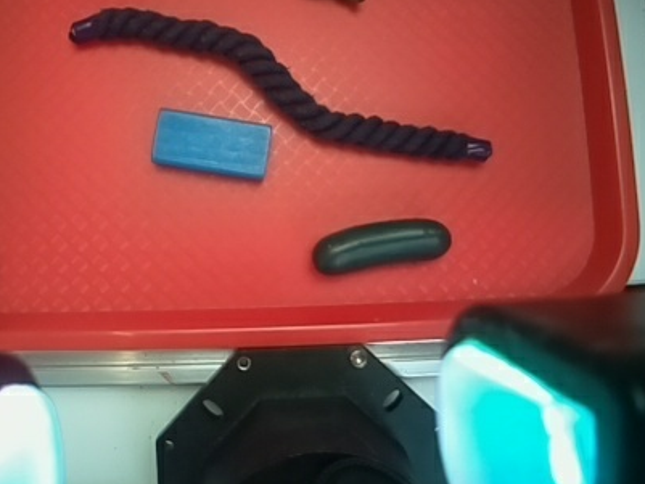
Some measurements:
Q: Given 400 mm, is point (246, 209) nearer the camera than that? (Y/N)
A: Y
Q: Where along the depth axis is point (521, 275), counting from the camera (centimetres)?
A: 31.2 cm
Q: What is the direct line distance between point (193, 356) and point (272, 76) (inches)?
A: 6.3 in
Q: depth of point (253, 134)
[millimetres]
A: 284 mm
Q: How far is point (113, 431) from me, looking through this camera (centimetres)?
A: 28.7 cm
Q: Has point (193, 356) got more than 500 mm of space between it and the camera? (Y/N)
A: N
